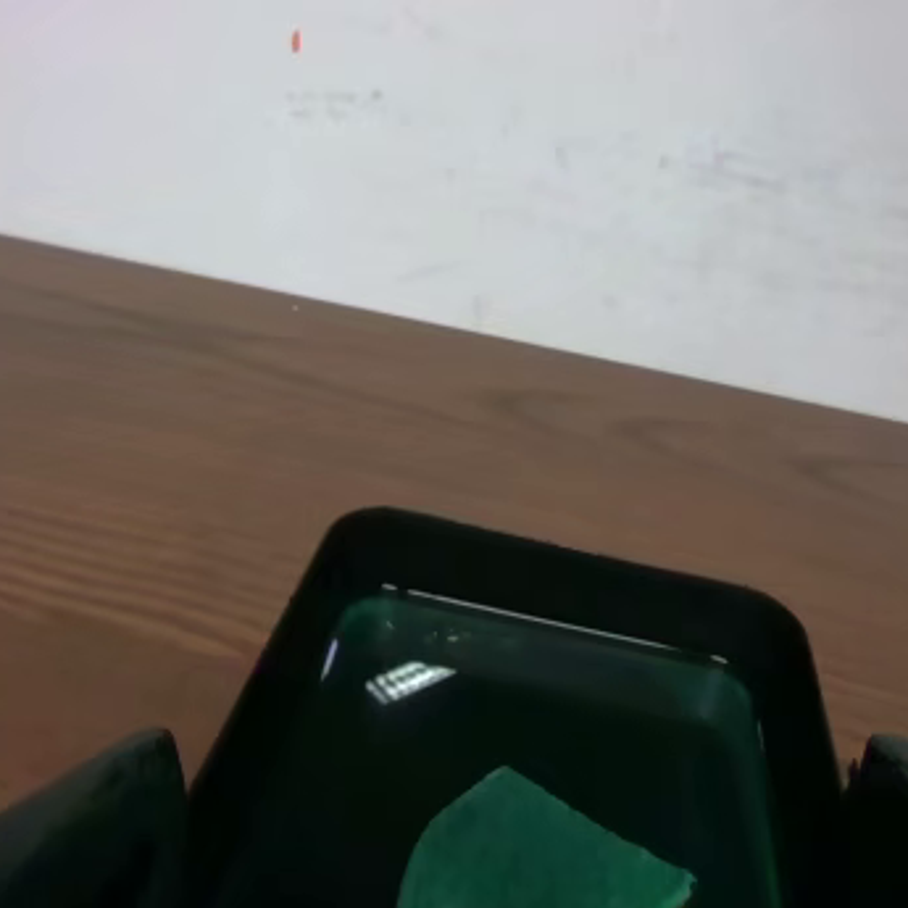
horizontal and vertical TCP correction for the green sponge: 5 millimeters to the right, 133 millimeters down
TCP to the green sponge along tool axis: 94 millimeters
